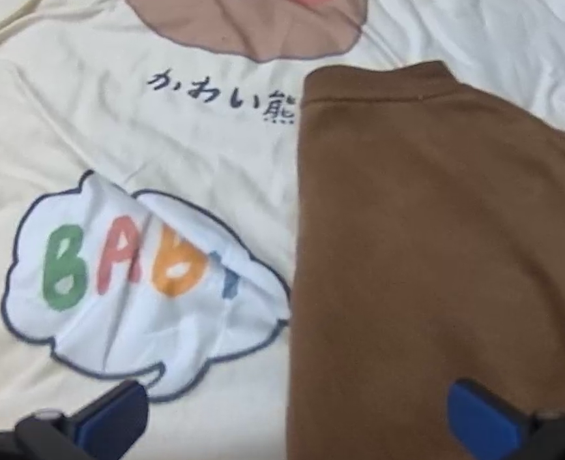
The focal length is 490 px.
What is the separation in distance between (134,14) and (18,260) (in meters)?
0.193

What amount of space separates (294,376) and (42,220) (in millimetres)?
168

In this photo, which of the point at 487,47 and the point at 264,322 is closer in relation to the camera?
the point at 264,322

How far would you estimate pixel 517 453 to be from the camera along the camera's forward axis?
7.4cm

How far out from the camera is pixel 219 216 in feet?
0.850

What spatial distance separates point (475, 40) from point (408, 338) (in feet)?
0.790

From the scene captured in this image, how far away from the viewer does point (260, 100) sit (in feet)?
0.964

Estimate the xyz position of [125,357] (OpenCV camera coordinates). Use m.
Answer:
(-0.079, 0.063, 0.227)

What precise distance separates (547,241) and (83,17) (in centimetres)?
34.8

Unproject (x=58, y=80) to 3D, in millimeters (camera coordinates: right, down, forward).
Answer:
(-152, -104, 293)

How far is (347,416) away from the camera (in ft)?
0.671

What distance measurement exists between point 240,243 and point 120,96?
13.1 cm

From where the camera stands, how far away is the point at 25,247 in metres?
0.248

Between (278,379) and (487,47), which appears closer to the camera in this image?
(278,379)

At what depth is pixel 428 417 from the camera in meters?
0.204

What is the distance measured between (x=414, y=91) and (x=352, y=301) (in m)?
0.125

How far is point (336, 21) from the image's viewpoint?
32.1 centimetres

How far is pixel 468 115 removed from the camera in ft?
0.846

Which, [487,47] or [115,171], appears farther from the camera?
[487,47]

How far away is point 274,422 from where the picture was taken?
215 mm

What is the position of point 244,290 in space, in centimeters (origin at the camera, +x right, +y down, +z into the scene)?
(-1.9, 3.1, 24.2)
